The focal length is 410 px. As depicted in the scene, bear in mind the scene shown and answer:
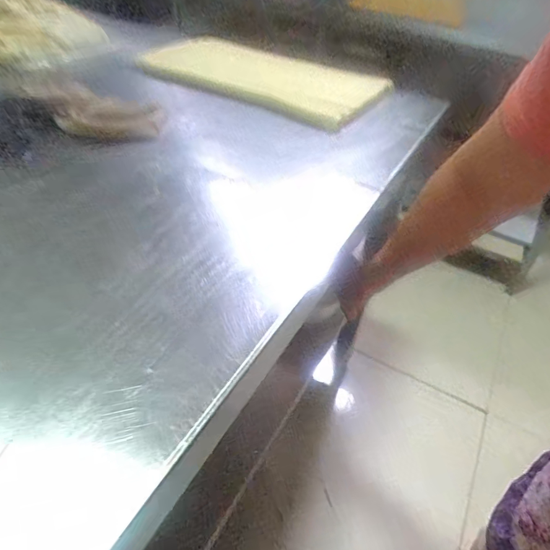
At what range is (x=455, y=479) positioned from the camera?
116.9cm

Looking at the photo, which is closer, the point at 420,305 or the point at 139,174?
the point at 139,174

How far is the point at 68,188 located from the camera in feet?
1.48

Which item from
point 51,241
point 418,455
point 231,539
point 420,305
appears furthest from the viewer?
point 420,305

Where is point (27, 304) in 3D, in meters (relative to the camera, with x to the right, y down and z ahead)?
(-0.195, 0.023, 0.326)

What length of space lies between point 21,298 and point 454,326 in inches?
59.46

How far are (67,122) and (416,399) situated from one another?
1.25m

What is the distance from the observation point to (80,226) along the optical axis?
0.41 meters

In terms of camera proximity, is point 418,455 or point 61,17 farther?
point 418,455

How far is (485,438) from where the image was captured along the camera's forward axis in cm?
120.3

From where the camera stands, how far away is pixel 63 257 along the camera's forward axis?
0.37 meters

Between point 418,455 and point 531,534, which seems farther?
point 418,455

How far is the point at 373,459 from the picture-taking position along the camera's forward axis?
1258 mm

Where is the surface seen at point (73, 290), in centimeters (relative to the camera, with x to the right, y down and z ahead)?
(-16.3, 1.3, 33.4)

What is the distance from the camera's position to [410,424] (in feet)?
4.30

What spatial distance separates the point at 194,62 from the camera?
3.127ft

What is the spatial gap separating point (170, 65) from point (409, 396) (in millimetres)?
1200

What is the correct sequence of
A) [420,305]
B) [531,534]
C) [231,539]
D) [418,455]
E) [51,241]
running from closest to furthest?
[51,241] → [531,534] → [231,539] → [418,455] → [420,305]

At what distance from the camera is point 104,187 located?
45.8 cm

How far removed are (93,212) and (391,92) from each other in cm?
60.6

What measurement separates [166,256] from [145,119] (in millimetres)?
294

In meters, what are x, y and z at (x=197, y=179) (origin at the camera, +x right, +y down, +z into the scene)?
(-0.091, -0.113, 0.490)

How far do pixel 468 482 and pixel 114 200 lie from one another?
120.5 cm
